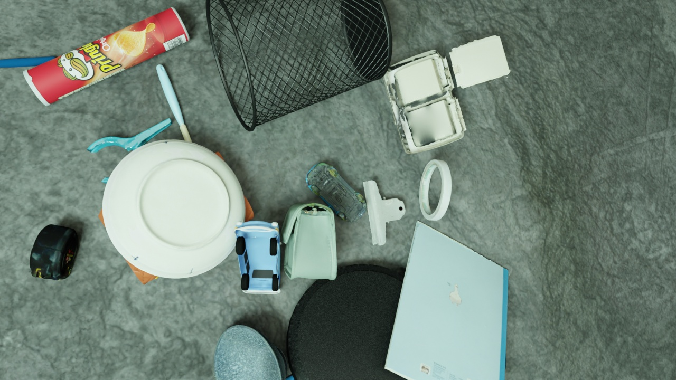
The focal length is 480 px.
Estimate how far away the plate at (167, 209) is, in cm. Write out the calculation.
Edges: (102, 209), (250, 209)
Actual size ≈ 18.9 cm
Size in the image = 250 - 102 = 148 px
Distance from the camera = focal length · actual size / size in the image = 480 · 18.9 / 148 = 61.3 cm
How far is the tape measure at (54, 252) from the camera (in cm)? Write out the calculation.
Edges: (54, 224), (54, 279)
Actual size ≈ 7.2 cm
Size in the image = 279 - 224 = 55 px
Distance from the camera = focal length · actual size / size in the image = 480 · 7.2 / 55 = 62.8 cm
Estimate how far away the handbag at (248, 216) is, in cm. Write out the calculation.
Edges: (130, 268), (248, 200)
Actual size ≈ 18.6 cm
Size in the image = √((248 - 130)² + (268 - 200)²) = 136 px
Distance from the camera = focal length · actual size / size in the image = 480 · 18.6 / 136 = 65.6 cm
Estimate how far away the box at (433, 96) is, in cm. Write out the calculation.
Edges: (390, 104), (510, 70)
Actual size ≈ 19.0 cm
Size in the image = √((510 - 390)² + (104 - 70)²) = 125 px
Distance from the camera = focal length · actual size / size in the image = 480 · 19.0 / 125 = 73.0 cm
